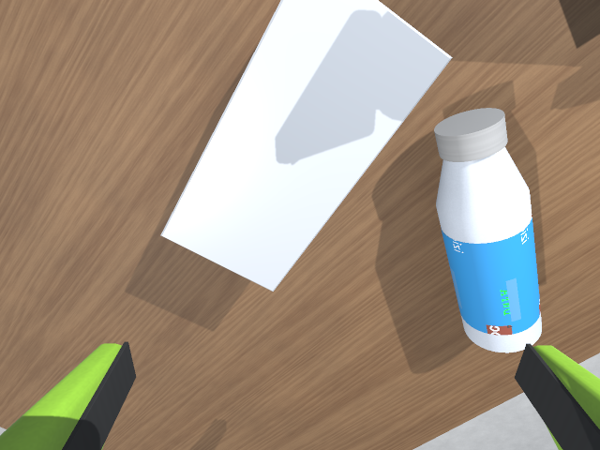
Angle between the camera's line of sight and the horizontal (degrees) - 60°
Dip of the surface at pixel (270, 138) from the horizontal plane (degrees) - 0°
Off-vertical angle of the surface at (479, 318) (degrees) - 45°
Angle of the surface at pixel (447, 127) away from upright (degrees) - 0°
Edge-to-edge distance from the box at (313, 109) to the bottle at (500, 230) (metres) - 0.025 meters
